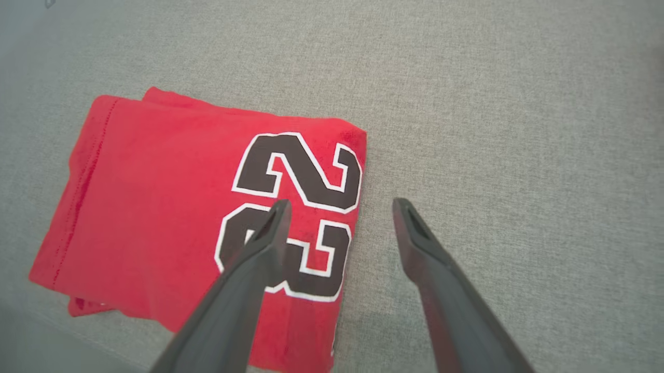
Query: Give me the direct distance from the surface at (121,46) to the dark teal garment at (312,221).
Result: This photo doesn't show any dark teal garment.
